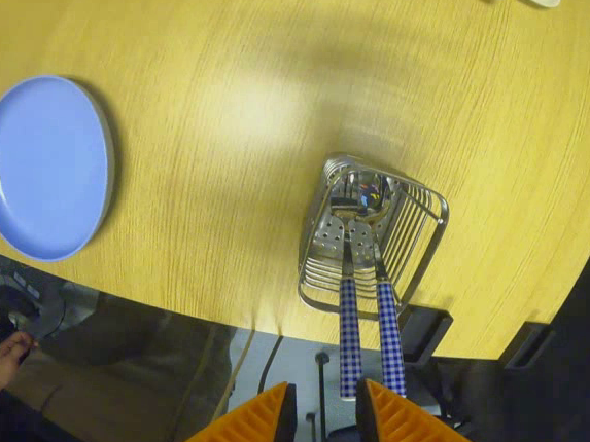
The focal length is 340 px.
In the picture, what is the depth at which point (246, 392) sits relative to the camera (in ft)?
4.030

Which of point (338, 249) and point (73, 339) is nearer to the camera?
point (338, 249)

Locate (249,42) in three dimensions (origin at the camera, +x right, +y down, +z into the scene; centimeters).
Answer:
(-4.4, -18.0, 25.5)

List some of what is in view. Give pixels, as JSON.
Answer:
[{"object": "wire cutlery holder", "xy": [420, 216]}]

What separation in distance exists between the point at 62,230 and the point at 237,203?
204mm

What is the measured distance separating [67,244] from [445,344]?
45.2 cm

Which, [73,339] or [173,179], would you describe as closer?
[173,179]

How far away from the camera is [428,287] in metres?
0.324

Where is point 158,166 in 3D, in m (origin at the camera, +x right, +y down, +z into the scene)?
(-0.127, -0.060, 0.292)

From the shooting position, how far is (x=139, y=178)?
296 mm

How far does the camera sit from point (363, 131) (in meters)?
0.279

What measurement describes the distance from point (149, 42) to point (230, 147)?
0.492 ft

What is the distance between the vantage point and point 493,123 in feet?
0.881

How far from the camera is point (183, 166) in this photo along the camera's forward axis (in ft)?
0.958

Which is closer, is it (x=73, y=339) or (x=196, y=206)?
(x=196, y=206)

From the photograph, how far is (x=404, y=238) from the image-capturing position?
0.294 metres

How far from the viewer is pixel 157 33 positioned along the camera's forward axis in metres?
0.251

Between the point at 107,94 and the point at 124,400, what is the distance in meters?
0.417
